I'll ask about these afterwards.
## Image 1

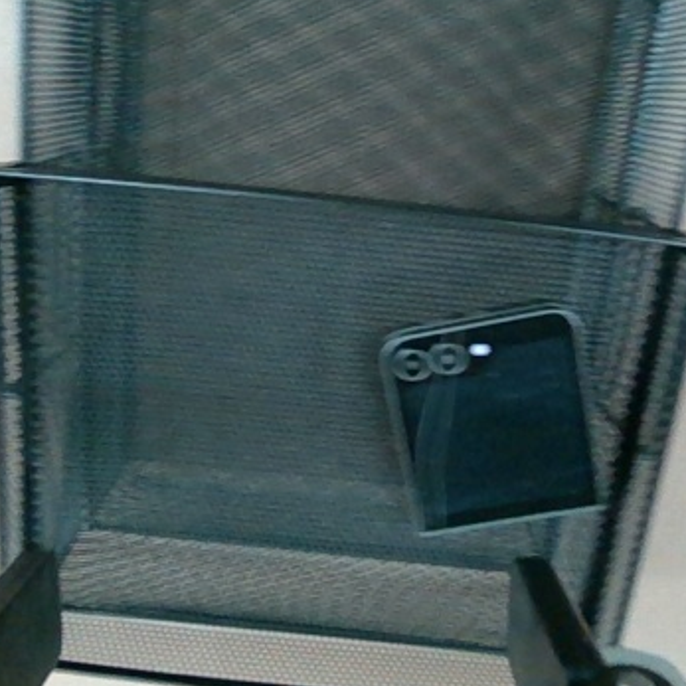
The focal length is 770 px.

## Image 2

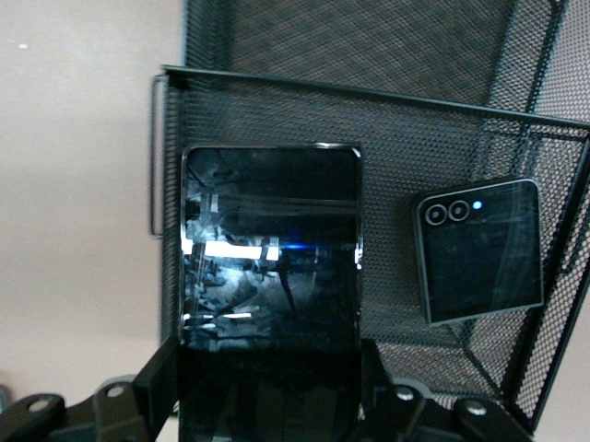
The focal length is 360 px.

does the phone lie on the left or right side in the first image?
right
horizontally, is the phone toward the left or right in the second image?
right
